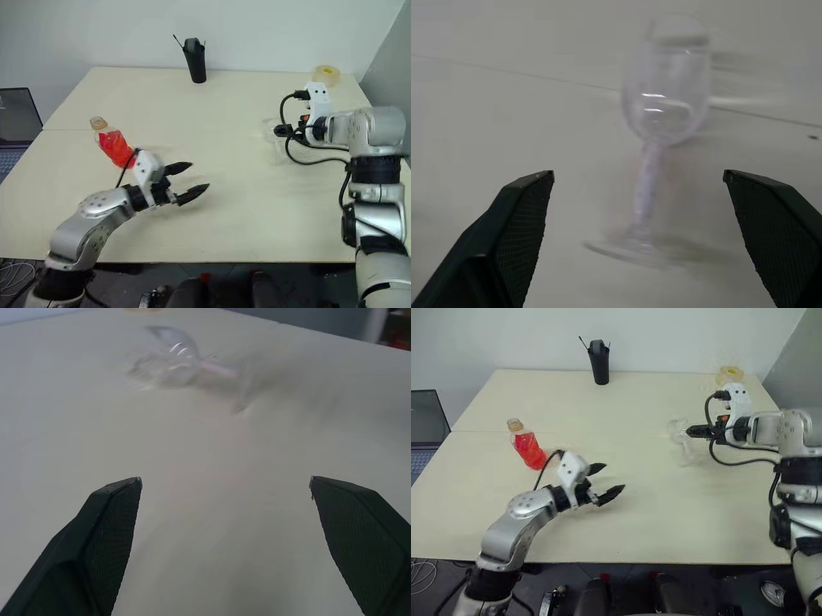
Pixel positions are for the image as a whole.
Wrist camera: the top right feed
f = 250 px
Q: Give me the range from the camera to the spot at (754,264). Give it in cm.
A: Somewhere near 8.1 centimetres.
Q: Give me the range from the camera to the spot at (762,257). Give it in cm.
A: Somewhere near 7.7 centimetres.
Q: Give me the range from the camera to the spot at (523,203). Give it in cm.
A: Somewhere near 7.1 centimetres.
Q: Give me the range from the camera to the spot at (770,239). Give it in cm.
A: Somewhere near 7.3 centimetres.
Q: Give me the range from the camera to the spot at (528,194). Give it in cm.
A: Somewhere near 7.5 centimetres.
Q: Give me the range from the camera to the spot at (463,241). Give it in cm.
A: Somewhere near 5.9 centimetres.
